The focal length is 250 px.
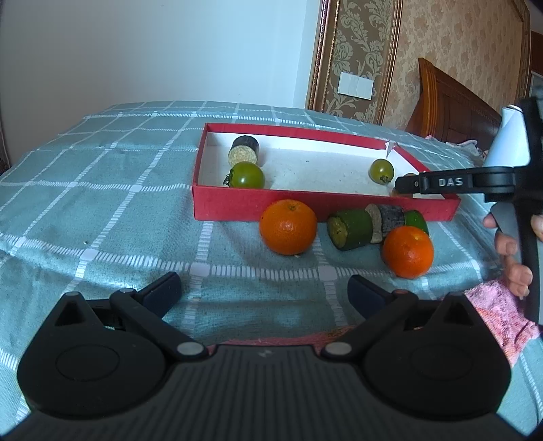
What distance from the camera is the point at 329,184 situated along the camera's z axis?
0.293 m

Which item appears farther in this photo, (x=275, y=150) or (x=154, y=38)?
(x=154, y=38)

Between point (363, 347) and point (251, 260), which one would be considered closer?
point (363, 347)

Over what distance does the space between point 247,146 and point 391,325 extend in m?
0.240

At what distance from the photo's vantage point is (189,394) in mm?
43

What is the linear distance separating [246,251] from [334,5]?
0.934 meters

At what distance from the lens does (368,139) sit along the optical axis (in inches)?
15.33

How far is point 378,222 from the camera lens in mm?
197

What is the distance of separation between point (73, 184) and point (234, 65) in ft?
2.453

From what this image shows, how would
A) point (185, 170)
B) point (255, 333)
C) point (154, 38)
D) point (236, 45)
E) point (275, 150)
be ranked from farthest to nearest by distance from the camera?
point (236, 45)
point (154, 38)
point (275, 150)
point (185, 170)
point (255, 333)

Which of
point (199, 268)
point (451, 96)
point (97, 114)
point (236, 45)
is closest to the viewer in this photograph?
point (199, 268)

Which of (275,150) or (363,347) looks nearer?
(363,347)

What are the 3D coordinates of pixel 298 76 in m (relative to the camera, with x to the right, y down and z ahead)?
(0.129, -0.526, 0.857)

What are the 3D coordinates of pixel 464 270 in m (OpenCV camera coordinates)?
(0.199, 0.056, 0.189)

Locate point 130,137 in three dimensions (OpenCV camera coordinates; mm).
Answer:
(-220, -127, 362)

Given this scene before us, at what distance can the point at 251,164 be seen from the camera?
23.5 cm

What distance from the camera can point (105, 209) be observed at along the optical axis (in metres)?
0.207

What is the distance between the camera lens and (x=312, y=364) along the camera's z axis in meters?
0.054

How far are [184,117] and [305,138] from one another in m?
0.271

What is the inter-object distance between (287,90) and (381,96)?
0.425m

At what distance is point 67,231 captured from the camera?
6.80 inches

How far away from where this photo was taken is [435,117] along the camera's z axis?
0.990 metres

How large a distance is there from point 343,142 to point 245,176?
229 millimetres
